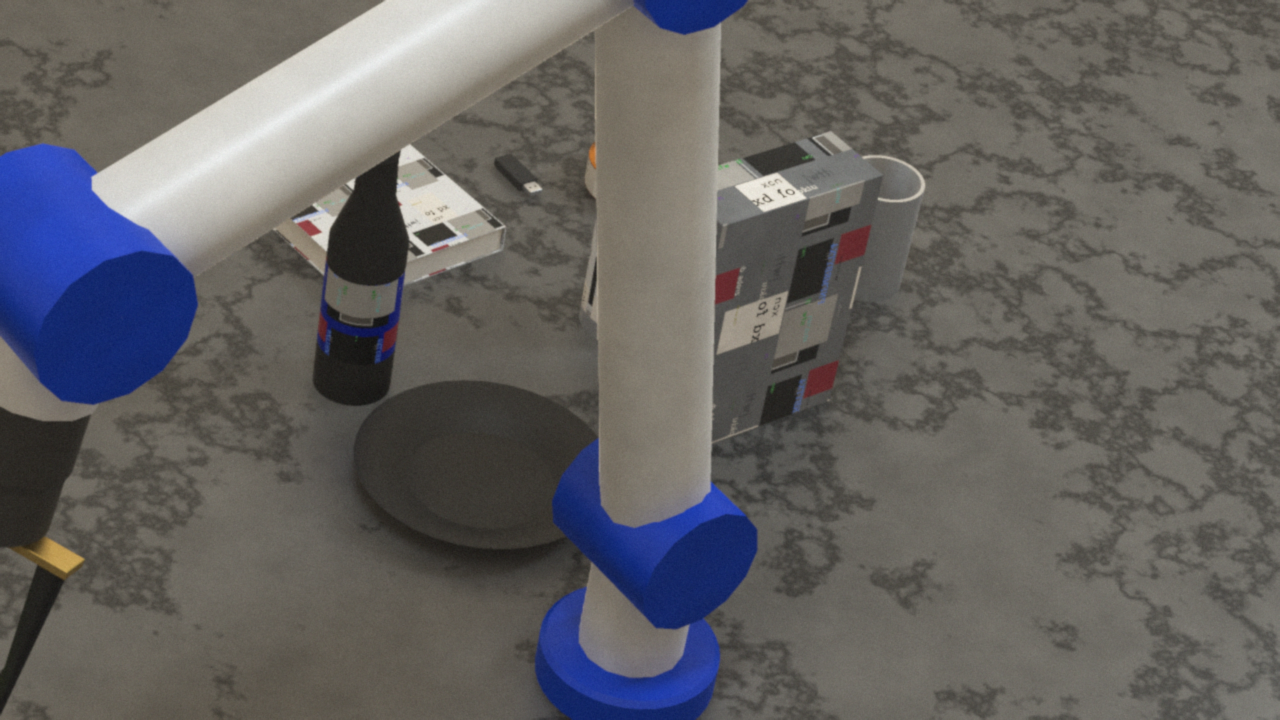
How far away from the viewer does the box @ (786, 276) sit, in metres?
2.44 metres.
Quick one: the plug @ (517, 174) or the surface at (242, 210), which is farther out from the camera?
The plug @ (517, 174).
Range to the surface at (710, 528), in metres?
2.15 metres.
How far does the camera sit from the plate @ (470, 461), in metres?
2.44 metres.
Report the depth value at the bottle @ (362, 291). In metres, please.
2.41 metres.
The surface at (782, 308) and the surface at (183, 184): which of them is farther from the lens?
The surface at (782, 308).
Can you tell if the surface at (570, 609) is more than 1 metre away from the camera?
Yes.
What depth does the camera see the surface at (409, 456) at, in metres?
2.43 metres.
